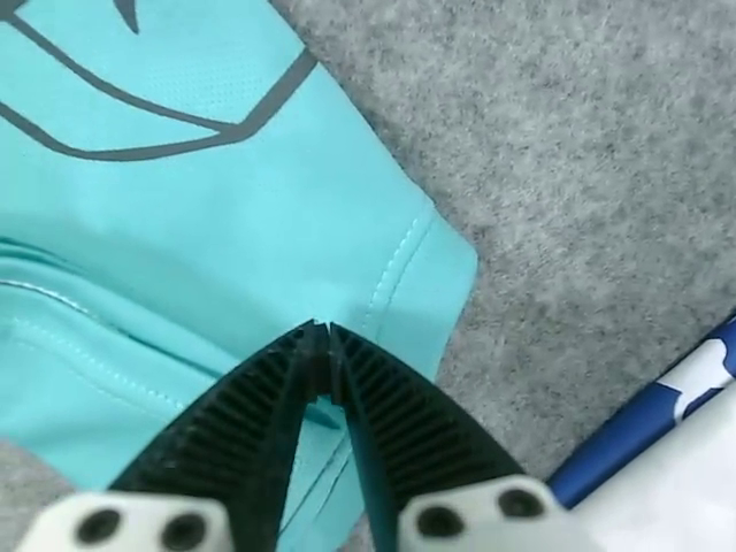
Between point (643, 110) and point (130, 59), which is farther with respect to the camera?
point (643, 110)

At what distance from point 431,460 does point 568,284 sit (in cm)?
9.7

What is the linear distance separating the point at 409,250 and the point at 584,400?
0.288 ft

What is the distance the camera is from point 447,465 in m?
0.09

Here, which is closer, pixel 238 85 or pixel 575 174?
pixel 238 85

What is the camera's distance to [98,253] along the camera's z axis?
13.7 cm

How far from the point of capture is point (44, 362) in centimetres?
13.5

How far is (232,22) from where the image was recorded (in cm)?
12.7

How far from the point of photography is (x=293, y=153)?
137 millimetres

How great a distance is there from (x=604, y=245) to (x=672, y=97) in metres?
0.05

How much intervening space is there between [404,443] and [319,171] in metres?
0.07

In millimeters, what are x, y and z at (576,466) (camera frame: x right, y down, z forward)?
(73, 67, 178)

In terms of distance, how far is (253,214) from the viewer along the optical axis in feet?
0.46

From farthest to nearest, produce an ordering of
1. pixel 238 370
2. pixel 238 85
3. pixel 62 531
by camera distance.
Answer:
pixel 238 85 > pixel 238 370 > pixel 62 531

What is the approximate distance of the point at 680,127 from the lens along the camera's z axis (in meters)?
0.15

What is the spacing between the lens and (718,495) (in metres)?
0.15

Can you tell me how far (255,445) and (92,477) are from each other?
7.9 cm

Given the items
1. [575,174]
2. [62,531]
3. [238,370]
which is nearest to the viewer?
[62,531]

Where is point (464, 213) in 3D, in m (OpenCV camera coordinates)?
(0.030, -0.017, 0.155)

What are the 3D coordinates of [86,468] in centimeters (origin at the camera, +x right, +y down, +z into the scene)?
(-7.5, 5.4, 14.2)

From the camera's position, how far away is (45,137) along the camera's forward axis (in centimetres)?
13.0

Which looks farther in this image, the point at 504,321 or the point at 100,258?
the point at 504,321

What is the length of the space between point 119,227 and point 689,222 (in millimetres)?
166
